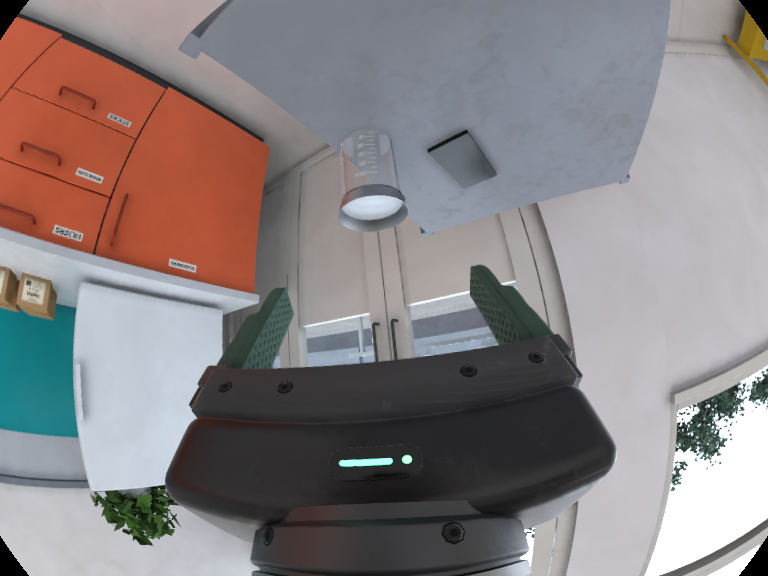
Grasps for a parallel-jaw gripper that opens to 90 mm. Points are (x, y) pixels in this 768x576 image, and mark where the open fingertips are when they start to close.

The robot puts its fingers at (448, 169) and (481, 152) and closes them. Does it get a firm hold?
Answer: No

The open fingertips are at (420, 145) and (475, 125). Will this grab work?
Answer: No

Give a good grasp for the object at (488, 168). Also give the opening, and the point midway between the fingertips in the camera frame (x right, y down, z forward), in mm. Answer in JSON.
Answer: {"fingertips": [[440, 172], [490, 149]], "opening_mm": 87, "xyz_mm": [121, -190, 371]}

